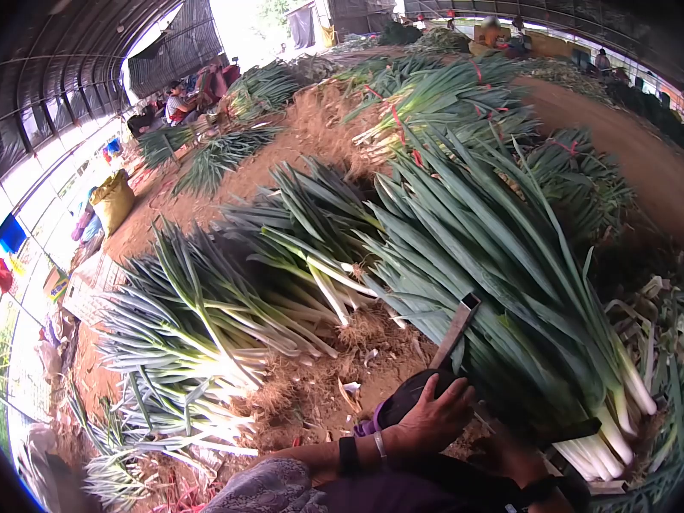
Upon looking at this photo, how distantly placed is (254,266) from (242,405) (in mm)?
512

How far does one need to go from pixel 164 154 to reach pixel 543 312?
3722mm

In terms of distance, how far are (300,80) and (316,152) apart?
2.392 meters

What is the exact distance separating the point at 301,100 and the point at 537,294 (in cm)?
250.6

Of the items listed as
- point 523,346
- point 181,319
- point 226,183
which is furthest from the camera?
point 226,183

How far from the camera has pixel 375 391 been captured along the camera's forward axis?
0.764 meters

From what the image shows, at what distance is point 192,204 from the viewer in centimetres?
186.8

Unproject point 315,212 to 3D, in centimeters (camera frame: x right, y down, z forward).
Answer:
(-10.5, -17.1, 101.5)

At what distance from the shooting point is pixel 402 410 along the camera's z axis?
361 millimetres

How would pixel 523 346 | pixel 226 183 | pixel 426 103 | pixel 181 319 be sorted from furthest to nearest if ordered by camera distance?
pixel 226 183 → pixel 426 103 → pixel 181 319 → pixel 523 346

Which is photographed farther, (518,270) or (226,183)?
(226,183)

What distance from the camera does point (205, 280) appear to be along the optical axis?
2.716 feet

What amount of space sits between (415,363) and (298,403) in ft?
1.376

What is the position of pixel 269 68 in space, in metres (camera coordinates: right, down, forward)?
(-1.006, -2.501, 2.778)

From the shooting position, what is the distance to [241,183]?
72.65 inches

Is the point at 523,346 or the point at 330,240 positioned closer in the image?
the point at 523,346

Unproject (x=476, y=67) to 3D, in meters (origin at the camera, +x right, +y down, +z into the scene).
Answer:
(0.678, -0.963, 0.951)

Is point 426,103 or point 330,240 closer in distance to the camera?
point 330,240

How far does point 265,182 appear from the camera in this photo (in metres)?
1.754

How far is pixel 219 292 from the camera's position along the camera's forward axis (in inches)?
32.08

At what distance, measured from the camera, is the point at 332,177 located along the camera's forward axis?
134.7 cm

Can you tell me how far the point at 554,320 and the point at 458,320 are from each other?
0.168 meters

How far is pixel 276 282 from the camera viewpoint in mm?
955
